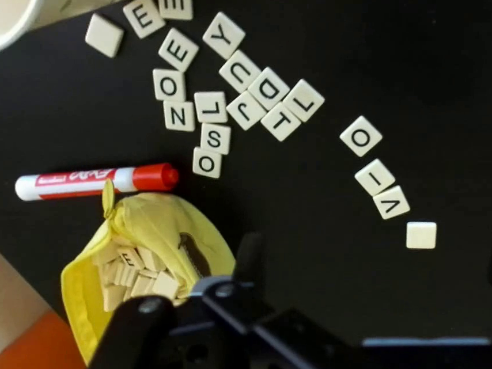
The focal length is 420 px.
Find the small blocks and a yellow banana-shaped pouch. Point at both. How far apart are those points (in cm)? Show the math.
Small blocks: at (269, 89), depth: about 25.6 cm
Yellow banana-shaped pouch: at (177, 221), depth: about 27.6 cm
Difference in the image plane: about 10.2 cm
Depth difference = 27.6 - 25.6 = 2.0 cm
Distance = sqrt(difference in the image plane^2 + depth difference^2) = sqrt(10.2^2 + 2.0^2) = 10.4 cm
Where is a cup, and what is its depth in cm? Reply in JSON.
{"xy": [53, 9], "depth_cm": 15.8}
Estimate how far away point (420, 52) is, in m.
0.234
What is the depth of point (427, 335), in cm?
32.7
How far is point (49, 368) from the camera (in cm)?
54.2
